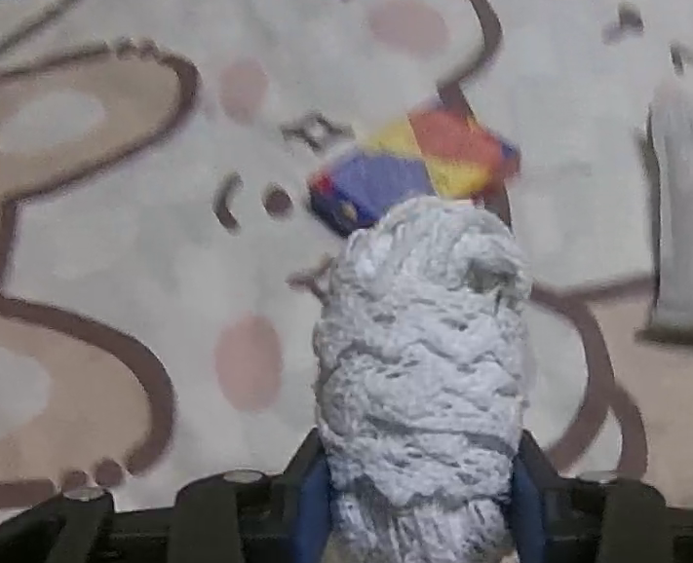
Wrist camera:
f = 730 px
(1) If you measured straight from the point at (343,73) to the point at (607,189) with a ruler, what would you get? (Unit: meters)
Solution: That's roughly 0.162 m.
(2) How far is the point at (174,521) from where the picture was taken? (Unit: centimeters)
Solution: The point at (174,521) sits about 9.2 cm away.
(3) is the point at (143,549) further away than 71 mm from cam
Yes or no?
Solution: yes
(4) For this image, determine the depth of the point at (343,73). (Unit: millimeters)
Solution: Looks like 404 mm.
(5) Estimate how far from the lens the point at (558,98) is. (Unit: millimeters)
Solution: That's 391 mm.
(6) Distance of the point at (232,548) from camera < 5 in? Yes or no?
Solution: yes
